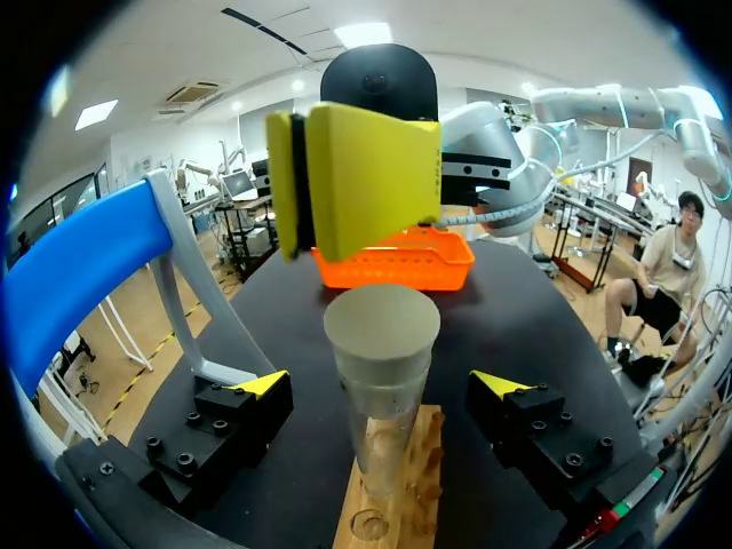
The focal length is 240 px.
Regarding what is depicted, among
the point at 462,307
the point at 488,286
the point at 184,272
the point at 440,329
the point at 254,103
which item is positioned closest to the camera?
the point at 184,272

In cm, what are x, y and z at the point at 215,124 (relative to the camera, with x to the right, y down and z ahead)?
(-371.5, -371.4, 368.9)

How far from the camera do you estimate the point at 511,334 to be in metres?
0.329

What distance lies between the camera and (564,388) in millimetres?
229

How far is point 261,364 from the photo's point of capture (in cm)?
22.8

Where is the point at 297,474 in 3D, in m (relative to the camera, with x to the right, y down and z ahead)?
(-0.078, 0.185, 0.176)

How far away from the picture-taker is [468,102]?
3711mm

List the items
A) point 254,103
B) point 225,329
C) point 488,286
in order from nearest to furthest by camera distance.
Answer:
1. point 225,329
2. point 488,286
3. point 254,103

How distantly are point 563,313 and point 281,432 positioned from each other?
0.485 meters

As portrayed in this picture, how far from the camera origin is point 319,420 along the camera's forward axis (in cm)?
23.2

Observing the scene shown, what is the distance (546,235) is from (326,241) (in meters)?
3.808

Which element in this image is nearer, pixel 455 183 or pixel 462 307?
pixel 455 183

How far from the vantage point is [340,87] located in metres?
0.104

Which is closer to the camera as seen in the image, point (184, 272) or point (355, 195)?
point (355, 195)

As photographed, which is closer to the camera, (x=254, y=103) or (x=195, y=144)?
(x=195, y=144)

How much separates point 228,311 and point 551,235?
3.910 m

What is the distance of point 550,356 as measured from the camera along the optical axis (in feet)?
0.921

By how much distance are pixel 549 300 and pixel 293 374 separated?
47.1 centimetres

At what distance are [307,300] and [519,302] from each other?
1.287 feet

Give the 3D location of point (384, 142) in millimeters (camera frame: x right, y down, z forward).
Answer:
(2, -49, 72)

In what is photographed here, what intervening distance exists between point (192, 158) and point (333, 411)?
5595 millimetres

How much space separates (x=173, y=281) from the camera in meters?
0.195

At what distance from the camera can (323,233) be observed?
0.073 metres
